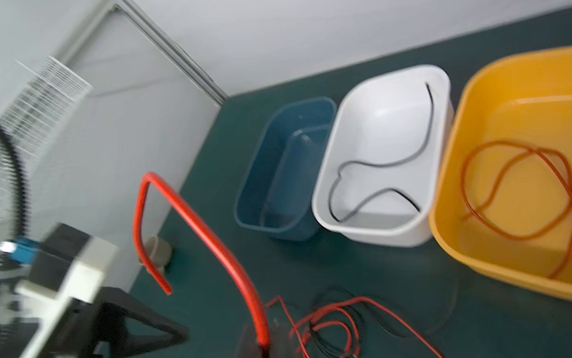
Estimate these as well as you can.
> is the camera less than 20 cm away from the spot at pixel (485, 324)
nope
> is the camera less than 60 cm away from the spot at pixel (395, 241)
yep
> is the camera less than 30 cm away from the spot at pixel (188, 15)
nope
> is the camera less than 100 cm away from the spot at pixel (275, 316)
yep
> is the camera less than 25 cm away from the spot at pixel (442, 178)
nope
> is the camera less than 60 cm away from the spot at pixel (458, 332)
yep
